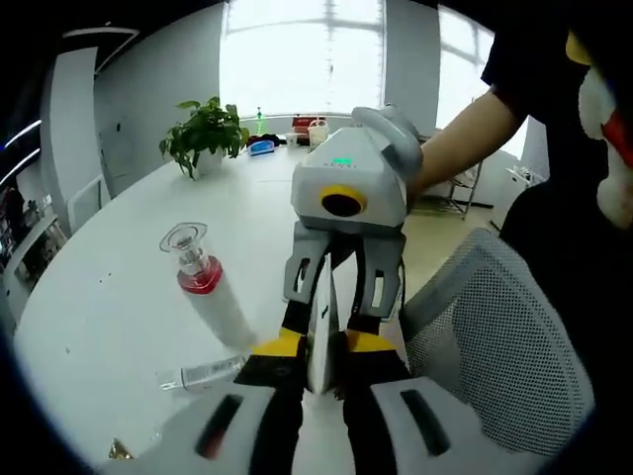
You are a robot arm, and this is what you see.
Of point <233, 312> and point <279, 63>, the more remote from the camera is point <279, 63>.
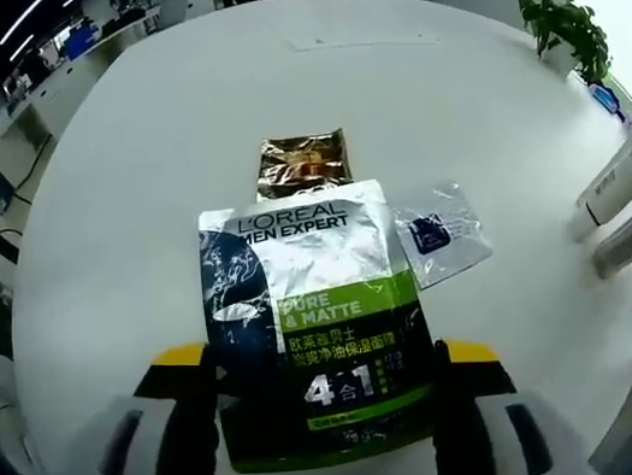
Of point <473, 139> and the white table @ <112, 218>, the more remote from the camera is point <473, 139>.
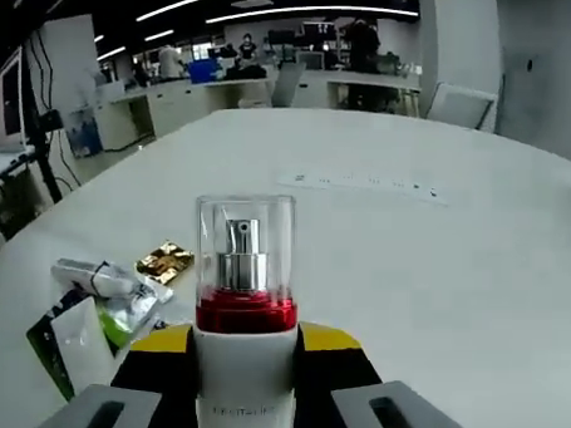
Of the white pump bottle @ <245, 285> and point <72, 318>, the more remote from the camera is point <72, 318>.
